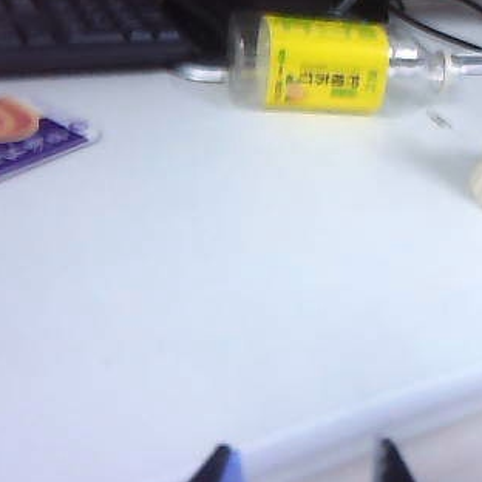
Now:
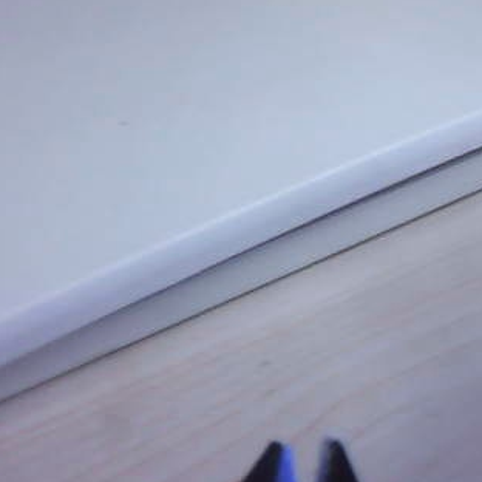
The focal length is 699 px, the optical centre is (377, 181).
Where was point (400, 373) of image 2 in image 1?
out of view
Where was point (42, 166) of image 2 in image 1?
[31, 402]
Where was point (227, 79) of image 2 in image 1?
[201, 330]
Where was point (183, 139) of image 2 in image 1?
[155, 390]
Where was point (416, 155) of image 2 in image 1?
[349, 428]
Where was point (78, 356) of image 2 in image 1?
out of view
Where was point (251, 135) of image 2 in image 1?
[213, 392]
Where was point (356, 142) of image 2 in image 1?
[301, 412]
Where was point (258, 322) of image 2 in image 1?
out of view
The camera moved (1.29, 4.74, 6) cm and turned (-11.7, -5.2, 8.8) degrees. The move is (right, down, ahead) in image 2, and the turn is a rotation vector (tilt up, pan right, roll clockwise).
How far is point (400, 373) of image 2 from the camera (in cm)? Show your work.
Same point in image 1: out of view, so can't triangulate
Estimated depth ≈ 23.4 cm
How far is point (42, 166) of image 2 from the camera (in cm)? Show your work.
Same point in image 1: (31, 402)
Lens distortion: small
Without the rotation = (31, 402) rotated by (11.7, 5.2, -8.8) degrees = (144, 289)
Parallax in y = 289 - 166 = 123 px
Pixels from centre = 289 - 181 = 108 px
Depth = (focal length * move down - pixels from centre * move ahead) / parallax = (699 * 4.74 - 108 * 6) / 123 = (3313.26 - 648) / 123 = 2665.26 / 123 = 21.7 cm
